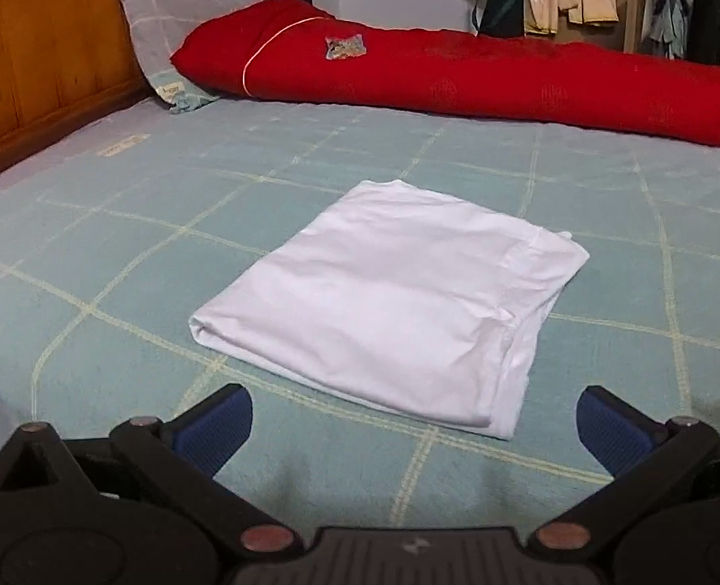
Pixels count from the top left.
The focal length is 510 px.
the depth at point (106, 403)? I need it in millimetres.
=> About 338 mm
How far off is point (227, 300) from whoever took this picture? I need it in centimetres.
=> About 40.5 cm
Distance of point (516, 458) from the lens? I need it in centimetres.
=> About 27.6 cm
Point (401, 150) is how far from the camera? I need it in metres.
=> About 0.704 m
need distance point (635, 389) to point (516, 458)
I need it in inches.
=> About 4.1 in
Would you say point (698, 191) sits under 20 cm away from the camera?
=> Nope
